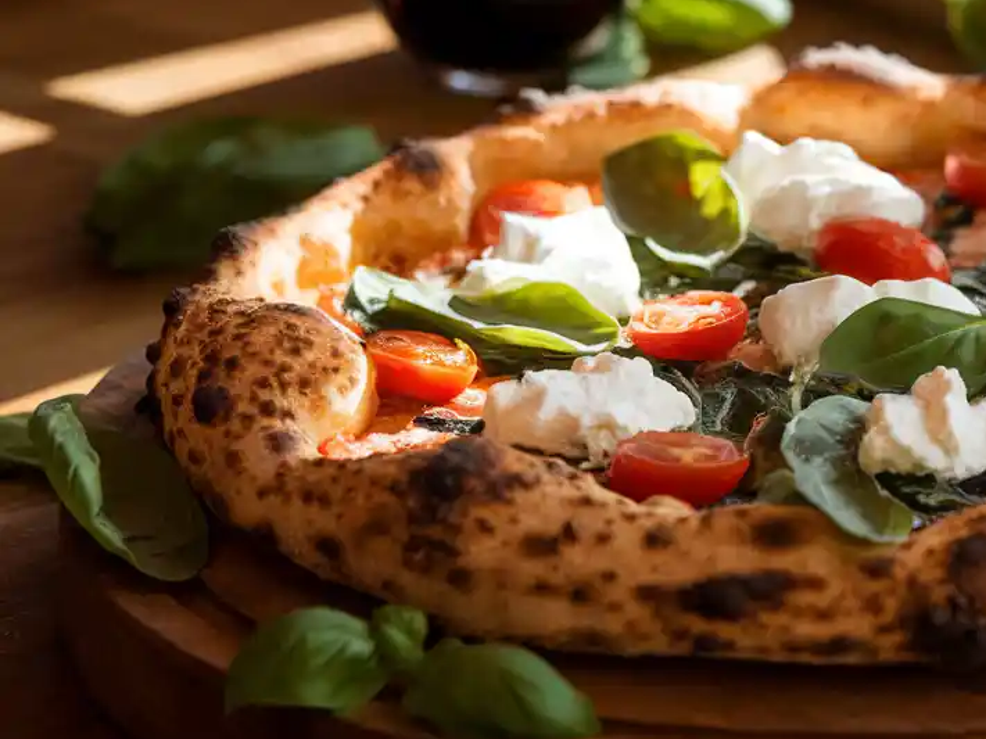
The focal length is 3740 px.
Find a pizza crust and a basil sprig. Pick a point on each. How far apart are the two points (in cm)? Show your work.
Pizza crust: at (967, 560), depth ~ 69.7 cm
Basil sprig: at (425, 678), depth ~ 68.4 cm
Offset across the image ~ 10.1 cm
Depth offset = 69.7 - 68.4 = 1.3 cm
Straight-line distance = sqrt(offset across the image**2 + depth offset**2) = sqrt(10.1**2 + 1.3**2) = 10.2 cm
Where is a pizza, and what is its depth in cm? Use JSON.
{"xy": [872, 369], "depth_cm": 77.6}
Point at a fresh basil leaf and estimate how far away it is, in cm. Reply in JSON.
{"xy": [214, 183], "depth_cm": 96.5}
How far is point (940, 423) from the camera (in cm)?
74.4
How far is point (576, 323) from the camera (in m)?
0.820
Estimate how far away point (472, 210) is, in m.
0.896
